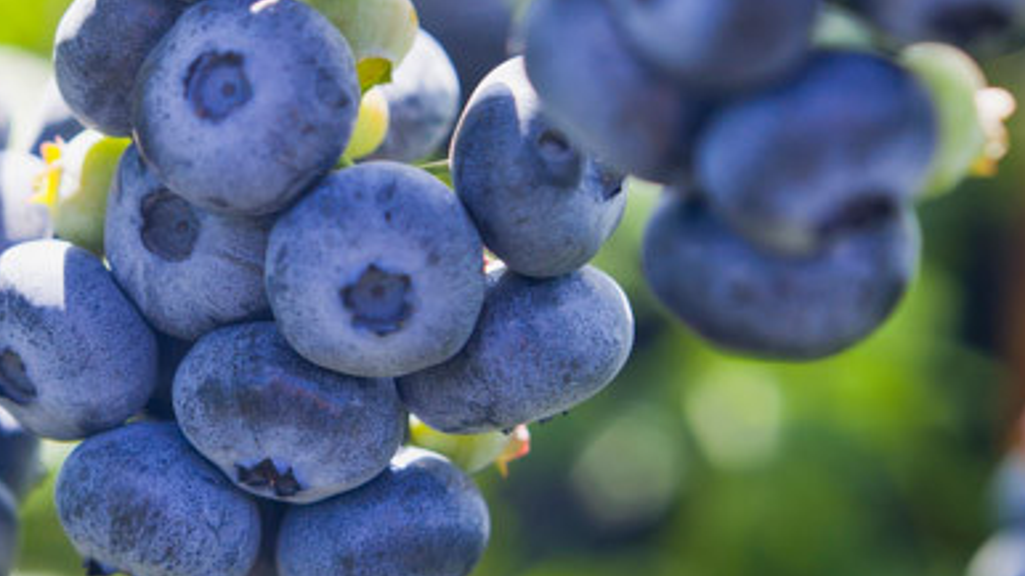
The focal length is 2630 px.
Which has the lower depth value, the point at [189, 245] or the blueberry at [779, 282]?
the blueberry at [779, 282]
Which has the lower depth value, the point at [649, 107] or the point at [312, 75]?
the point at [649, 107]
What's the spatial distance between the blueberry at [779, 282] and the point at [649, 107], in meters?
0.013 meters
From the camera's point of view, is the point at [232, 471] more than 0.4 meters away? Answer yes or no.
no
